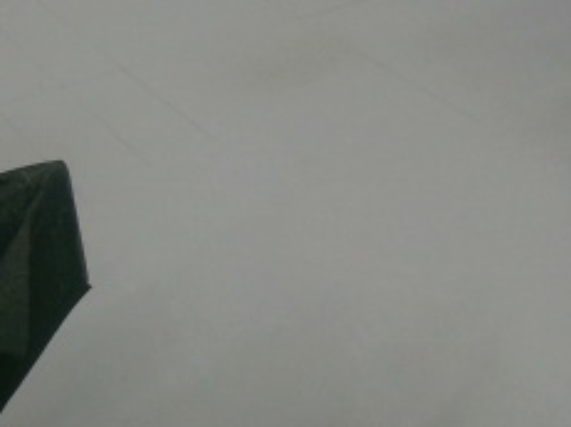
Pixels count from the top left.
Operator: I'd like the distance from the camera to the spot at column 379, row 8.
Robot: 358 mm.
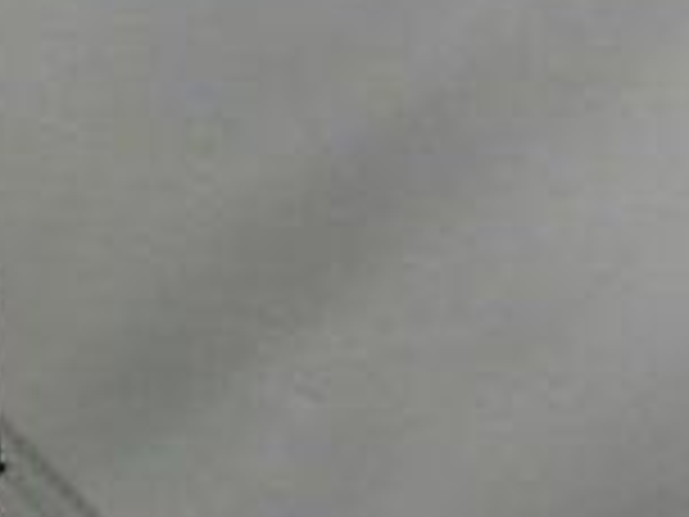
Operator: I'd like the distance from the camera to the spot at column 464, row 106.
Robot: 182 mm.
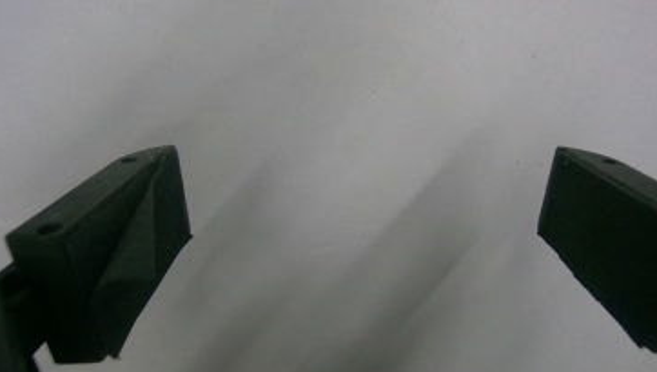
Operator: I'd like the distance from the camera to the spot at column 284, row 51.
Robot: 117 mm.
